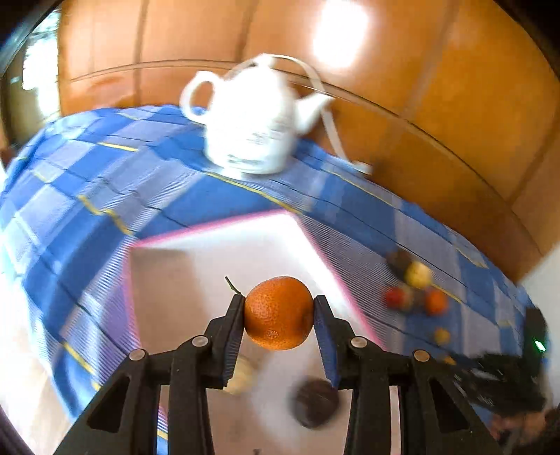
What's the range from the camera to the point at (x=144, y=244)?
approx. 0.184 m
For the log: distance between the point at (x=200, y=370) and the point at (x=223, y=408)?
approx. 0.116 m
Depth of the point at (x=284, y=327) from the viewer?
approx. 0.099 m
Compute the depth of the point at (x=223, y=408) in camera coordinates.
approx. 0.132 m
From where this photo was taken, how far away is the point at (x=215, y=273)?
approx. 0.209 m
